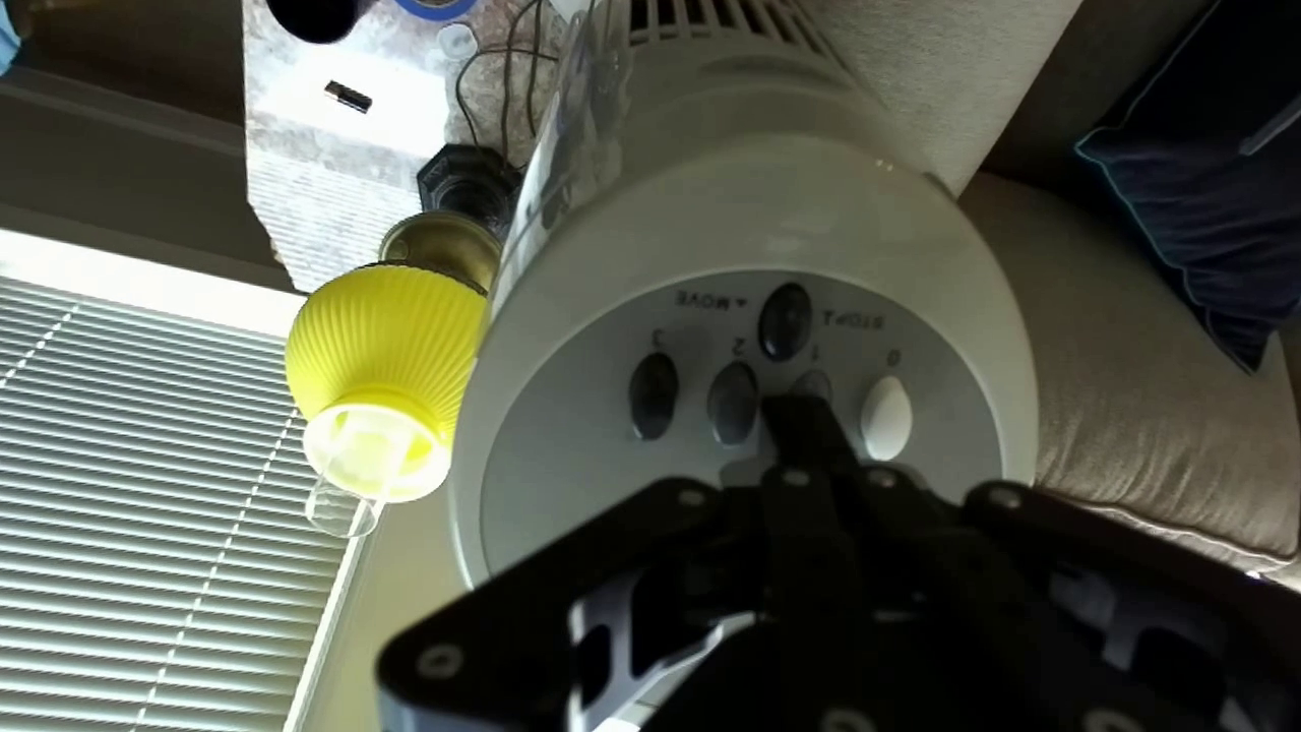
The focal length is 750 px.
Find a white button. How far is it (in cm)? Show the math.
Pixel: (886, 419)
Opposite edges: (860, 418), (912, 418)
Size in the image = 912 − 860 = 52 px
Actual size ≈ 1.1 cm
Distance from the camera = focal length × actual size / size in the image = 750 × 1.1 / 52 = 15.9 cm
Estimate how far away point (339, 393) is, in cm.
55.9
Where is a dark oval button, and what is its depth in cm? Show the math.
Pixel: (785, 322)
Opposite edges: (785, 284), (785, 360)
Size in the image = 360 − 284 = 76 px
Actual size ≈ 1.7 cm
Distance from the camera = focal length × actual size / size in the image = 750 × 1.7 / 76 = 16.8 cm
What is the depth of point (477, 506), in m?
0.167
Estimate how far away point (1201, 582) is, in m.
0.100
